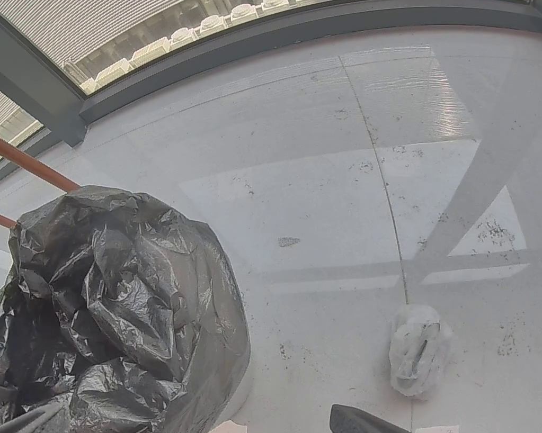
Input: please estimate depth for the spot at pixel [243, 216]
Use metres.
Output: Looks like 0.468 m.
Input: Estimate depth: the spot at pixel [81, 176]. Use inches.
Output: It's about 26.4 in away.
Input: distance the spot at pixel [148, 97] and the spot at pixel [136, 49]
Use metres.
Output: Estimated: 0.147 m.
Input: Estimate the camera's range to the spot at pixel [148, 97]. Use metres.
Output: The depth is 0.745 m.
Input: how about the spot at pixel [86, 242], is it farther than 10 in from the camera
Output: No.
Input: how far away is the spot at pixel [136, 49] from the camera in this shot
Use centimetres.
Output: Estimated at 69.5 cm.
